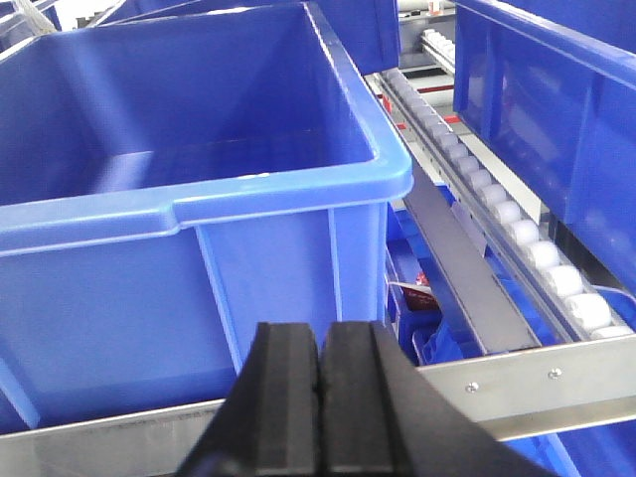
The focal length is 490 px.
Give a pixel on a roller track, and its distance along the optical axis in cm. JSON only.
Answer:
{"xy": [517, 234], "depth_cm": 48.5}

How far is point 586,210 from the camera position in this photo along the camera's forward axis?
43.6cm

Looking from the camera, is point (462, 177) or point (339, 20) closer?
point (462, 177)

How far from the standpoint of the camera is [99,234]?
0.234 metres

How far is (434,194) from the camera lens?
20.13 inches

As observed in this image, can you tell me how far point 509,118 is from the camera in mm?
562

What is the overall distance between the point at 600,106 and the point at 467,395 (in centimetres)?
24.6

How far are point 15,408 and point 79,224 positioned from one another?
15.8 cm

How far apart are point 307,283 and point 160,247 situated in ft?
0.273

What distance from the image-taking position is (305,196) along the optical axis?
0.238 metres

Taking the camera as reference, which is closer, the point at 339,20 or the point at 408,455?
the point at 408,455

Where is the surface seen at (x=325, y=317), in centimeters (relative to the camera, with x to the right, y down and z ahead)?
(0.5, 5.8, 29.6)

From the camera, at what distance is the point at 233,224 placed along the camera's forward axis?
0.253 m

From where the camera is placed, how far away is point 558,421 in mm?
351

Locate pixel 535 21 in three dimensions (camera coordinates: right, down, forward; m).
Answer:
(0.197, -0.182, 0.450)

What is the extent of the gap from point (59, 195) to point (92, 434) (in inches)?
13.27

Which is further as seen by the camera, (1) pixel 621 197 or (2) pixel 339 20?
(2) pixel 339 20

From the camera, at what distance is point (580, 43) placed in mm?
386
